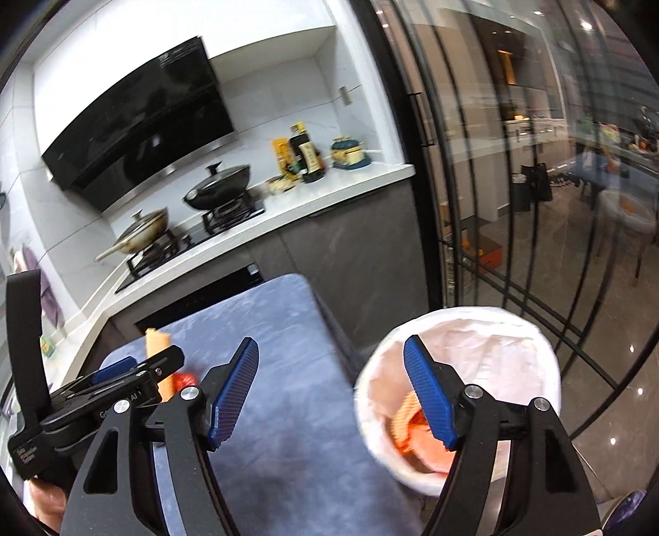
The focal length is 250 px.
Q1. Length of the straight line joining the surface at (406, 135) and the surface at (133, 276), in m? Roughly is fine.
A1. Around 1.26 metres.

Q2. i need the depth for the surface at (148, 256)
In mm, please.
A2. Roughly 962 millimetres.

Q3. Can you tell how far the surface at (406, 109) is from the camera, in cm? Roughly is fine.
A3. I'd say 76 centimetres.

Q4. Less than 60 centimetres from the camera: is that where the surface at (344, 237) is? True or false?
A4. False

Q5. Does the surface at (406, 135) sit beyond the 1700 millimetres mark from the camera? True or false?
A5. False

